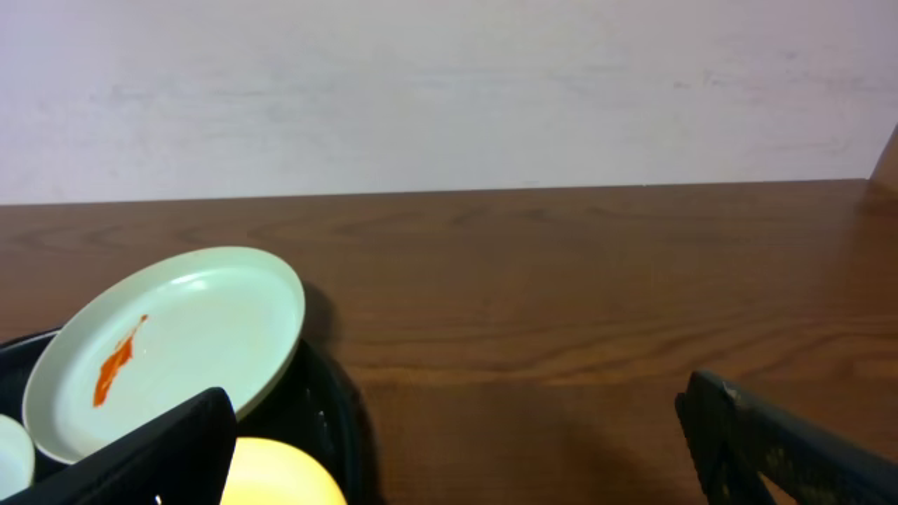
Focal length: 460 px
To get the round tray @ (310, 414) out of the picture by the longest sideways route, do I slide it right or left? right
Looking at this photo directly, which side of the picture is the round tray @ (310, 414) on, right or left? left
